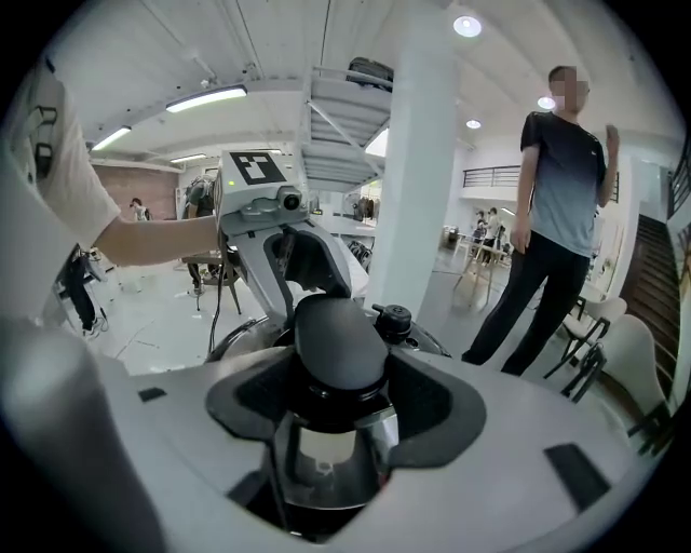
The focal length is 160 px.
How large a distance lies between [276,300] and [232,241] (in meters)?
0.075

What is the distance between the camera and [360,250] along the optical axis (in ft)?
6.706

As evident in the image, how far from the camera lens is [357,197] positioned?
5272 mm

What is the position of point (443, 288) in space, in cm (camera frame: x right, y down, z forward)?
(147.2, 25.5, 221.0)

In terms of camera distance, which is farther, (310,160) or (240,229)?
(310,160)

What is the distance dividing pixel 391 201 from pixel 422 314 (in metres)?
1.427

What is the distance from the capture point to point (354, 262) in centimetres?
158.0

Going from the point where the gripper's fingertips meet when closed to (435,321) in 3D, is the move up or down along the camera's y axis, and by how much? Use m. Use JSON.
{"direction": "down", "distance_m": 0.469}

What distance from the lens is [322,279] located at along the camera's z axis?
0.608 ft

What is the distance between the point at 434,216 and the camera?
644mm

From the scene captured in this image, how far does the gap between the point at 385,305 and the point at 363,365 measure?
0.733 m

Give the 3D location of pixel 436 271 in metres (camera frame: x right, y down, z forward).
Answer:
(1.752, -0.004, 2.858)

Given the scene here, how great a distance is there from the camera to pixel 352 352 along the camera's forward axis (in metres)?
0.086

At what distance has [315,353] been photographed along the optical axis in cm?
8.2

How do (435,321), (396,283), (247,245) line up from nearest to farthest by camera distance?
(247,245)
(396,283)
(435,321)

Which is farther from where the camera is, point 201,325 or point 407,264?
point 201,325

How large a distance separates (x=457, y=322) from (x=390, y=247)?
1.482 m

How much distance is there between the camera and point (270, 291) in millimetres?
121

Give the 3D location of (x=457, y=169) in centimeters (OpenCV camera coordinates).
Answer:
(420.3, -383.4, 476.8)

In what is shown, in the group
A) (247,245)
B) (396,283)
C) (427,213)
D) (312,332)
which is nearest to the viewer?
(312,332)

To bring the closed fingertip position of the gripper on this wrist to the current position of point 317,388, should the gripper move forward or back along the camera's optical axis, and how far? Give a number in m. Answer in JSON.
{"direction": "back", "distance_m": 0.036}

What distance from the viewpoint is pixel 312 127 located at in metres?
1.143

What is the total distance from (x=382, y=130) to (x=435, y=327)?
1851 millimetres

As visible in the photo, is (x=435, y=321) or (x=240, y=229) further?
(x=435, y=321)

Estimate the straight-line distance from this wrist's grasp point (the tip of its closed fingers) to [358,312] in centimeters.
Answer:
3.1

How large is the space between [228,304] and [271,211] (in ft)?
6.747

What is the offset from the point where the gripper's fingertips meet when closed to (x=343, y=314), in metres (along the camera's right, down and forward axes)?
(0.007, -0.021, 0.012)
